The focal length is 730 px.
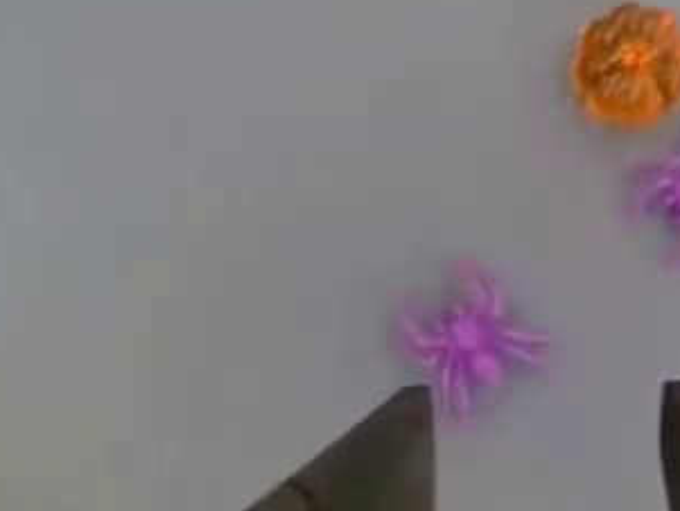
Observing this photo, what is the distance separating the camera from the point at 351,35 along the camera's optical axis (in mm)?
158

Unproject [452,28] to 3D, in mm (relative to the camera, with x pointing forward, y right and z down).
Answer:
(155, 24, -47)

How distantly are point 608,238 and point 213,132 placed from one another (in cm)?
8.6

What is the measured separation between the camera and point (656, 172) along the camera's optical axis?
0.15m

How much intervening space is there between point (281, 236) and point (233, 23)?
0.146ft

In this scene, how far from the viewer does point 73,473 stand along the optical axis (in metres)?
0.17

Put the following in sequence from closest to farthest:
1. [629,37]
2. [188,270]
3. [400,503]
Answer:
[400,503] → [629,37] → [188,270]

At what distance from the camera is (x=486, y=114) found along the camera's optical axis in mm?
154

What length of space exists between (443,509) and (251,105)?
0.09 meters

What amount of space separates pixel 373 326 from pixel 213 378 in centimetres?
3.5

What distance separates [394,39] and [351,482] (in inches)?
4.21

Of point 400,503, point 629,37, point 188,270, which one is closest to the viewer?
point 400,503

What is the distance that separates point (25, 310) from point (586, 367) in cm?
11.8

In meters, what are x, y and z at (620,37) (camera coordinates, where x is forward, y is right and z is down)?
(0.141, 0.055, -0.043)

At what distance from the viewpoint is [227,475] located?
0.16 metres

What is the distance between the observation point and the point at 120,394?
6.43 inches

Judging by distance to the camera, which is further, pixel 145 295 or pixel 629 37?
pixel 145 295

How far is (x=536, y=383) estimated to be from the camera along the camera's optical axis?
0.15 metres

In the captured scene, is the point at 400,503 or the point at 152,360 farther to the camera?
the point at 152,360

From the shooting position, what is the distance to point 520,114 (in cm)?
15.3

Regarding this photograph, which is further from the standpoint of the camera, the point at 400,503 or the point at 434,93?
the point at 434,93

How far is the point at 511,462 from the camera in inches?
6.00

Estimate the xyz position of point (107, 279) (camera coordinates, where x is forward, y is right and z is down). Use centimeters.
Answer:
(16.4, -4.7, 0.5)
